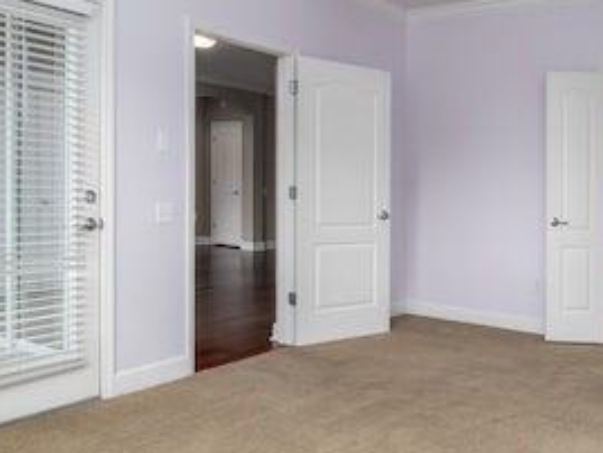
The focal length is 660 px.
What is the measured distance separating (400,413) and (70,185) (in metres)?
2.10

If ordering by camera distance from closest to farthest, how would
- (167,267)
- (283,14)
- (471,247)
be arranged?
(167,267) → (283,14) → (471,247)

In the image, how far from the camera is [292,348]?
16.0 feet

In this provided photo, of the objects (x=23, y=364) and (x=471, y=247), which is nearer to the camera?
(x=23, y=364)

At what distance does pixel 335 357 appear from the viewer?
461 cm

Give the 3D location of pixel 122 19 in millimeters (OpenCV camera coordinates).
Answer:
(-967, -1150, 3789)

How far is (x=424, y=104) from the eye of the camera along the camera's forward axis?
604 cm

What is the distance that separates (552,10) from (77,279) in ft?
13.8

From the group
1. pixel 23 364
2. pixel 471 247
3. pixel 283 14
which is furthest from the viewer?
pixel 471 247

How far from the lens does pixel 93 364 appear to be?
3.73 metres

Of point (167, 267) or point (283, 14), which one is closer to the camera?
point (167, 267)

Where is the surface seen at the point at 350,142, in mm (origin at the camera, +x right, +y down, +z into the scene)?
(416, -667, 5209)

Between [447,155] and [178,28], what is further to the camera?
[447,155]

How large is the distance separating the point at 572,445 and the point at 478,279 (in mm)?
2858

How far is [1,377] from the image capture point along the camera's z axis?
332 centimetres

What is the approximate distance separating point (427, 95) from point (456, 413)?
11.2 feet

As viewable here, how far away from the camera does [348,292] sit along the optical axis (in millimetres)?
5204

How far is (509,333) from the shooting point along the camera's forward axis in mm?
5383

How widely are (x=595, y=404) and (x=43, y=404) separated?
2931 millimetres

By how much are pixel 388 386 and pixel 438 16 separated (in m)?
3.57

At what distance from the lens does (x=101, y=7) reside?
369 cm

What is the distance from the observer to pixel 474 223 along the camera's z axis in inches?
226

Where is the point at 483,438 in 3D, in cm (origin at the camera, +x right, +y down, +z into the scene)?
(88, 101, 307)
